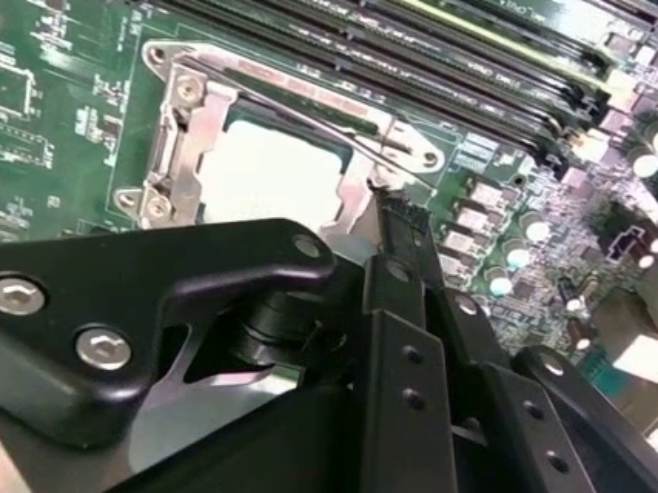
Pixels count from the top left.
How far away does the point at (530, 308) sit from the point where this was shot, in m? Answer in JSON.
Answer:
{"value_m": 0.241}
Is the distance from the camera to the point at (133, 482) smaller than the distance from the camera to the point at (329, 111)? Answer in JSON.
Answer:
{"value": true}
What's the depth of the point at (463, 8) in this frame, in m? Answer in JSON.
Answer:
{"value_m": 0.179}
